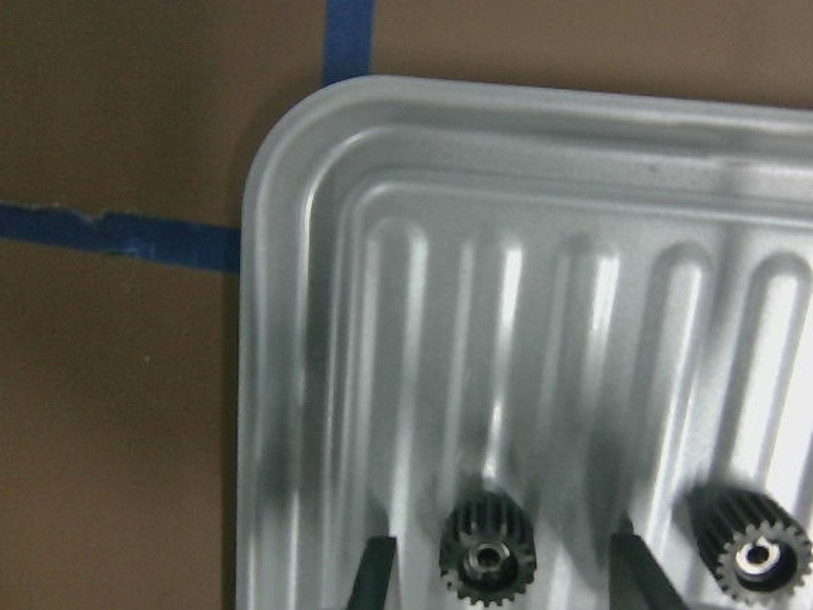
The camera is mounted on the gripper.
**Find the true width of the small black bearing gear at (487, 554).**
2.0 cm

